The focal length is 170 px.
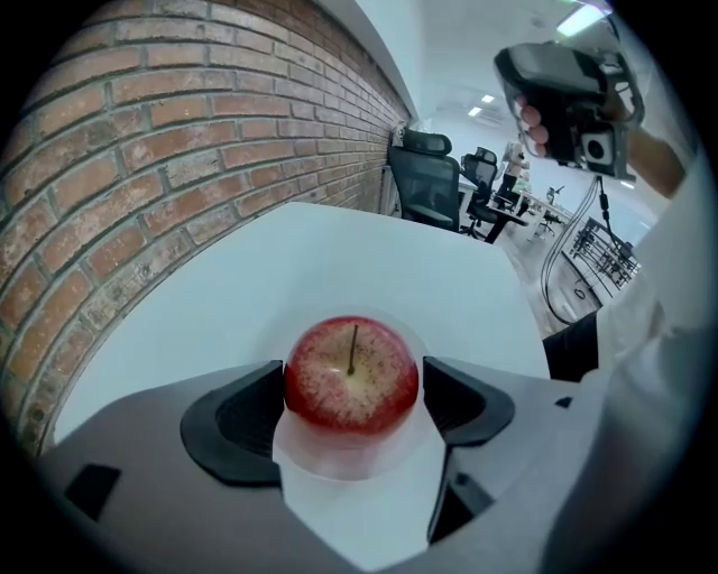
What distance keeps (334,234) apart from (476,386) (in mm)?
311

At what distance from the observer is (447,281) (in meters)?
0.23

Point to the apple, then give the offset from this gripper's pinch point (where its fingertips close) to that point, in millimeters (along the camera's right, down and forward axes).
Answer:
(352, 376), offset (-10, -17, -48)

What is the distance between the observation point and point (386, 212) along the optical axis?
1539mm

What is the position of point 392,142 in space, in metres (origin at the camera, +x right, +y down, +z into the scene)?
(0.289, -1.201, 1.164)

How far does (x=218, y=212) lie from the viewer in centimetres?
27.2

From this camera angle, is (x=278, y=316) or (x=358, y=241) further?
(x=358, y=241)

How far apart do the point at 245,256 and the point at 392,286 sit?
0.25 metres

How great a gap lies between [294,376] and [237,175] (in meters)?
0.42

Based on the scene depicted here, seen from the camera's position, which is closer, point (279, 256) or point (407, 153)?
point (279, 256)

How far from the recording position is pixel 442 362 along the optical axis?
69 mm

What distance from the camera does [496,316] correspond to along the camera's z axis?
18.9 cm

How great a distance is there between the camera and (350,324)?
75 millimetres

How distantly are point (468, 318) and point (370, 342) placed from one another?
0.582 ft

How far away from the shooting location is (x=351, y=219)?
0.37m

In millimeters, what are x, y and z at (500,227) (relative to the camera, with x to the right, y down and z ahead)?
(776, -314, 730)

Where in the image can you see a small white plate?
[337,465]

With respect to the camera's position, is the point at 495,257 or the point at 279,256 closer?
the point at 279,256

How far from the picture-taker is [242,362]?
138mm
